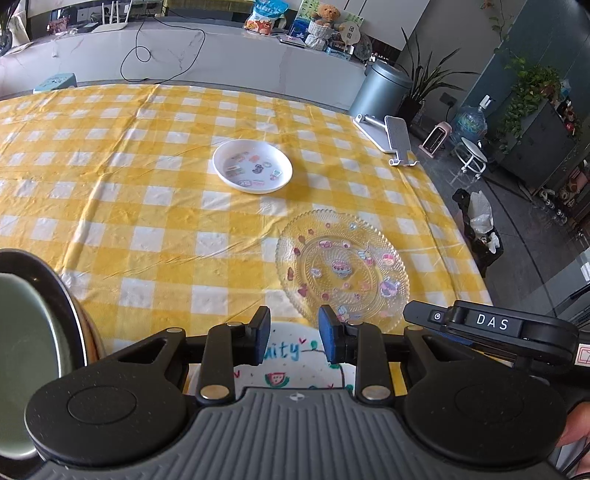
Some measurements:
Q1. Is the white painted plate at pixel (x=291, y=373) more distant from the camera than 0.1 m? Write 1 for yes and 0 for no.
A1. 1

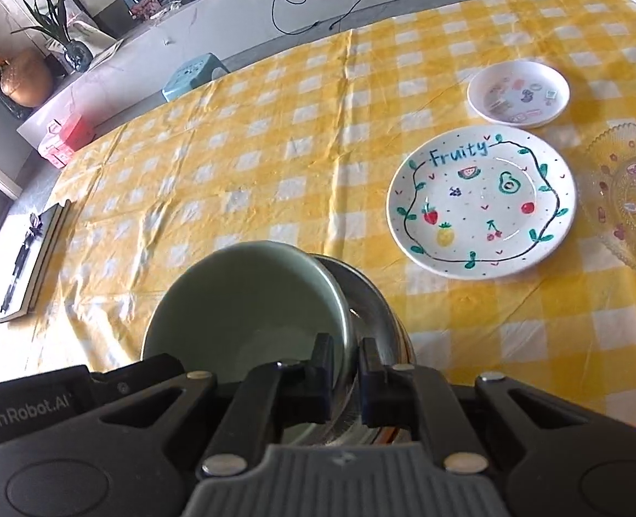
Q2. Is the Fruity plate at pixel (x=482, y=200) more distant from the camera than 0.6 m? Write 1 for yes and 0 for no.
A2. 0

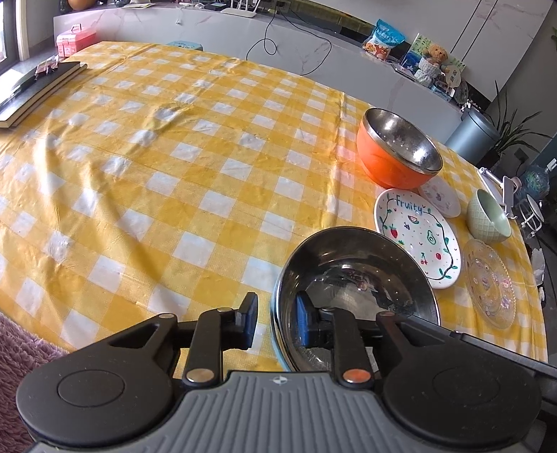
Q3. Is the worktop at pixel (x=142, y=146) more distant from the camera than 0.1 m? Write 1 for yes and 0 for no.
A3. 1

